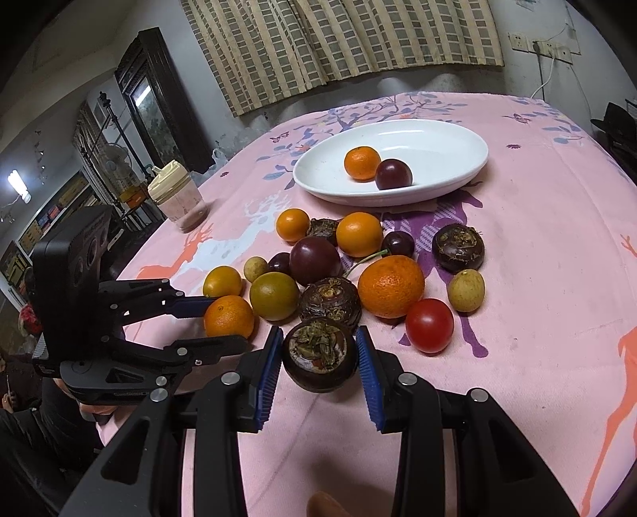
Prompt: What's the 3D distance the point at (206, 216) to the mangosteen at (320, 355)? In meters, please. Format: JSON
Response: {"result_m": 0.403}

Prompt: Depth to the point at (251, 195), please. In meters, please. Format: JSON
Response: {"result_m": 0.388}

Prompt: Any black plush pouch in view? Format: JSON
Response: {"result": false}

